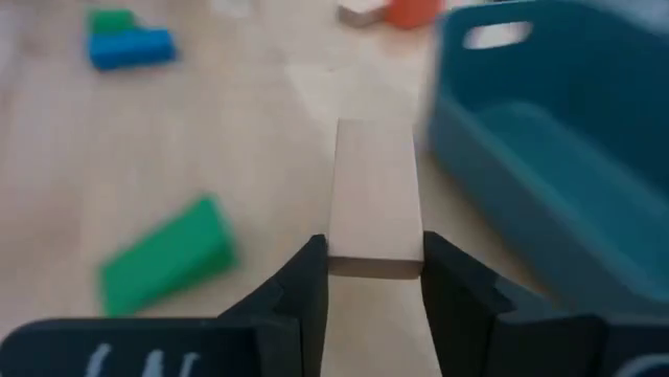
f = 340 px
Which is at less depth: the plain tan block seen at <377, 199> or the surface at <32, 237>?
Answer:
The plain tan block seen at <377, 199> is closer to the camera.
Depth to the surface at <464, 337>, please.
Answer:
Roughly 71 mm.
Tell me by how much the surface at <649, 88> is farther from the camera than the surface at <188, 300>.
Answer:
Something like 56 mm.
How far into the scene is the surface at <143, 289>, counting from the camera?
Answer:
Looks like 139 mm.
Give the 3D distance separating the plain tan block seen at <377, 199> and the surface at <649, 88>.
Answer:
Straight line: 211 mm.
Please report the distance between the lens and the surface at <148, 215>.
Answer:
I'd estimate 173 mm.
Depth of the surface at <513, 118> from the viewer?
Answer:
About 257 mm.
